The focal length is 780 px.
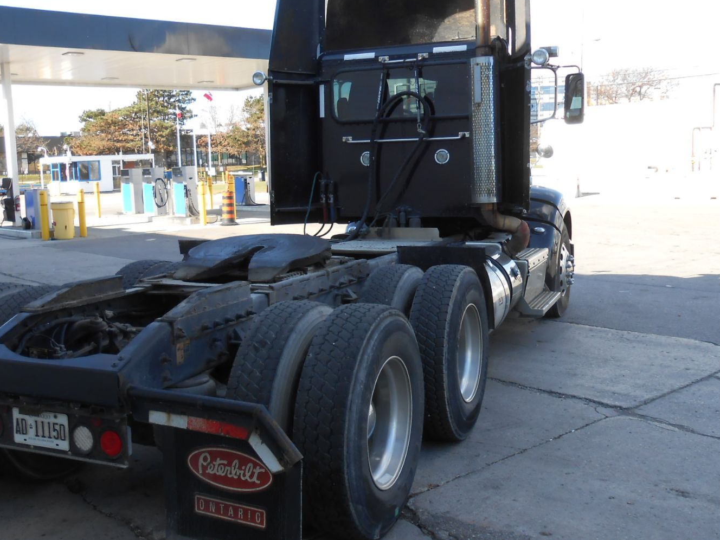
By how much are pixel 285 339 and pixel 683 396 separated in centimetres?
352

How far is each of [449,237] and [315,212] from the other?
123 cm

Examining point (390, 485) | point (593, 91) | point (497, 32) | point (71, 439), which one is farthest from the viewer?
point (593, 91)

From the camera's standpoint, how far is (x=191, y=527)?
2874 millimetres

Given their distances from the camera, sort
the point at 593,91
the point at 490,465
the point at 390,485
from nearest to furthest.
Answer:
1. the point at 390,485
2. the point at 490,465
3. the point at 593,91

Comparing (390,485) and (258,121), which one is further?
(258,121)

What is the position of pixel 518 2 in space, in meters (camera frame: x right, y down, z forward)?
(1.27, -2.14, 6.29)

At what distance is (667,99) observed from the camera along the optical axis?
132ft

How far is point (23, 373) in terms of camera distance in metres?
3.05

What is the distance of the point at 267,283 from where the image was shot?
166 inches

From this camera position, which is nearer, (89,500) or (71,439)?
(71,439)

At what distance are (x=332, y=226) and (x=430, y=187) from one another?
999 millimetres

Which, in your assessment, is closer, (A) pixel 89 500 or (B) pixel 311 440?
(B) pixel 311 440

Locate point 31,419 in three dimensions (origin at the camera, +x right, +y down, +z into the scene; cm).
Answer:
(-133, 60, 309)

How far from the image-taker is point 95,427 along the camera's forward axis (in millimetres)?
2986

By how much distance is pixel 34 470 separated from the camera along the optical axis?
396 cm

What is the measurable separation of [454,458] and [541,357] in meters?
2.55

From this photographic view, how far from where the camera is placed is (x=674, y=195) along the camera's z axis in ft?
86.1

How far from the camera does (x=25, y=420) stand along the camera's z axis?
3.10m

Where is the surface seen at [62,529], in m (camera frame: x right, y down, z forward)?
(-1.39, 1.21, 3.59)

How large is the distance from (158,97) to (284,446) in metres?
68.9

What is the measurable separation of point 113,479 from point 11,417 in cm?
118

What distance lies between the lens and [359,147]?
677 centimetres
